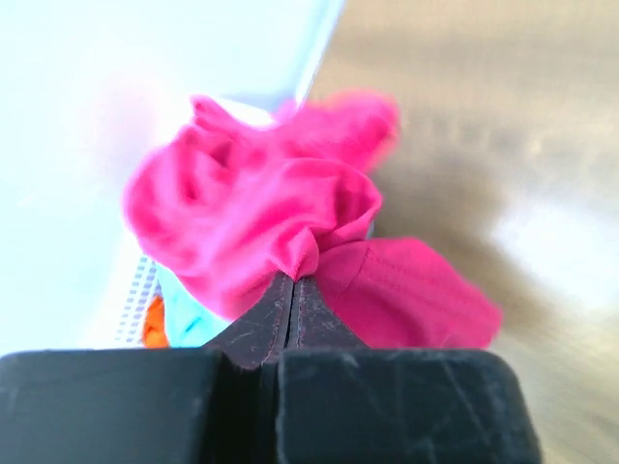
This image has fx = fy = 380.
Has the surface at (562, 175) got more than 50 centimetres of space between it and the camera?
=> No
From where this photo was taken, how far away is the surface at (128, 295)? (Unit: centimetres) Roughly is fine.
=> Approximately 44 centimetres
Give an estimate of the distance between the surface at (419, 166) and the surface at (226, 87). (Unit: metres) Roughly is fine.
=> Approximately 0.24 metres
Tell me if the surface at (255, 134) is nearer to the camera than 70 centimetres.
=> Yes
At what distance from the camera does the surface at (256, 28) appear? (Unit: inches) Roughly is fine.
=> Approximately 17 inches
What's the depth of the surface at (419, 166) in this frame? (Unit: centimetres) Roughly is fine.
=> Approximately 34 centimetres
